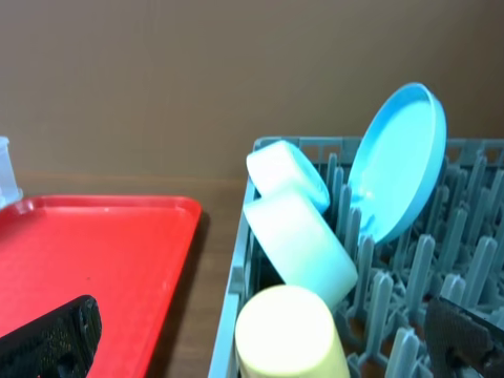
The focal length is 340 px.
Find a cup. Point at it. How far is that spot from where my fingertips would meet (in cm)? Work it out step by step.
Where the fingertips would meet: pixel (261, 313), depth ≈ 9.5 cm
Cup: pixel (287, 331), depth ≈ 18.9 cm
Ahead = object depth − fingertip depth = 18.9 − 9.5 = 9.4 cm
Right of the fingertips ≈ 1.4 cm
Down from the fingertips ≈ 4.5 cm
Total distance = √(ahead² + right² + down²) = √(9.4² + 1.4² + 4.5²) = 10.5 cm
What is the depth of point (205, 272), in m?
0.394
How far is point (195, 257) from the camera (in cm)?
41.9
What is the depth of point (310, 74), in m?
0.548
